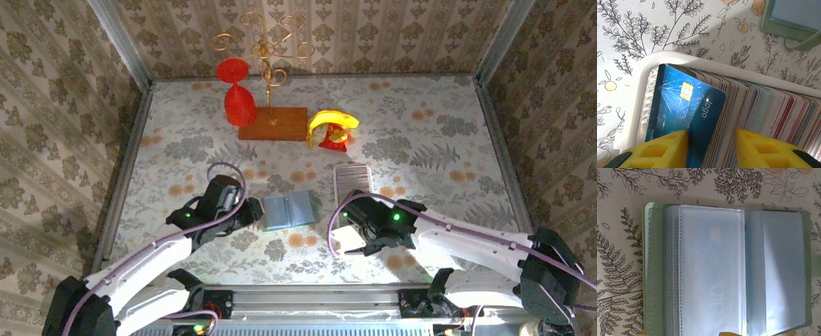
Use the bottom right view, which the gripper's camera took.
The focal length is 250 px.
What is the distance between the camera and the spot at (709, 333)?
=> Approximately 16.6 centimeters.
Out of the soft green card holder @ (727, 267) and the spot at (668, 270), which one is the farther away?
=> The soft green card holder @ (727, 267).
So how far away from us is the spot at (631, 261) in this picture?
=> Approximately 14.9 centimeters.
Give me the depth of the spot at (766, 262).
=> Approximately 19.5 centimeters.
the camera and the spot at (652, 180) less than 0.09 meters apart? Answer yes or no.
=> No.
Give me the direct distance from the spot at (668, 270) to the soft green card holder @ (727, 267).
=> Approximately 4.4 centimeters.
